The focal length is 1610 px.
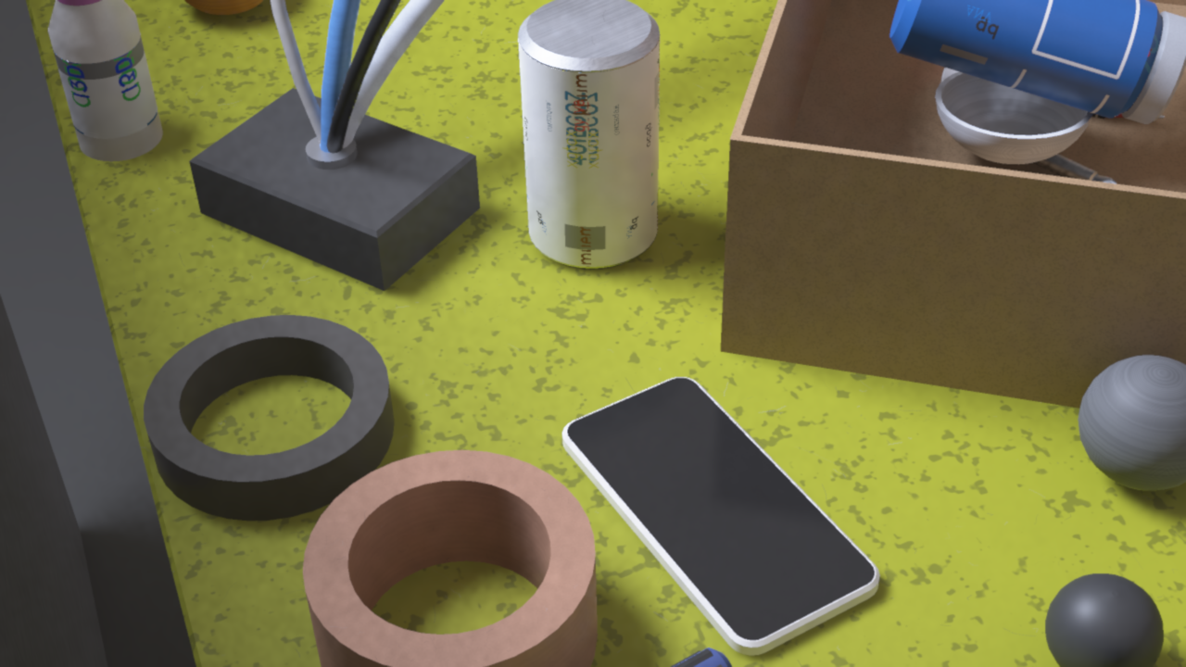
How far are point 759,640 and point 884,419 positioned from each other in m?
0.146

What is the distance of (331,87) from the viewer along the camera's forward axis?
79.8 cm

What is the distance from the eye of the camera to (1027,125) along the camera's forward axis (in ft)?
2.838

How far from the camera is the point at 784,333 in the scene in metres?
0.740

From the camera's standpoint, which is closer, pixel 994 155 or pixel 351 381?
pixel 351 381

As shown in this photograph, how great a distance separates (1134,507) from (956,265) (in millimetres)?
126

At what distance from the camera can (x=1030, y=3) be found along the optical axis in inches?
30.88

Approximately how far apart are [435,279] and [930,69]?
0.330 m

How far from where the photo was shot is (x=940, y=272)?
69.5 cm

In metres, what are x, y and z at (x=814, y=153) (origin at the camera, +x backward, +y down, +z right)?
(-0.672, -0.075, 0.093)

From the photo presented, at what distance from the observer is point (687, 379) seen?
0.731 metres

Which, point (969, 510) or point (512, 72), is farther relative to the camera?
point (512, 72)

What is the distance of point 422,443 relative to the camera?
2.344ft

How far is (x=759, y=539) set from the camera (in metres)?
0.657

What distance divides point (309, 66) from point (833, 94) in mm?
309

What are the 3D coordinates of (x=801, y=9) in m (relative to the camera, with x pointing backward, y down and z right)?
(-0.833, -0.168, 0.108)

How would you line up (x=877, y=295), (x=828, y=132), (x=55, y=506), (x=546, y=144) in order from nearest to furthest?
(x=877, y=295)
(x=546, y=144)
(x=828, y=132)
(x=55, y=506)
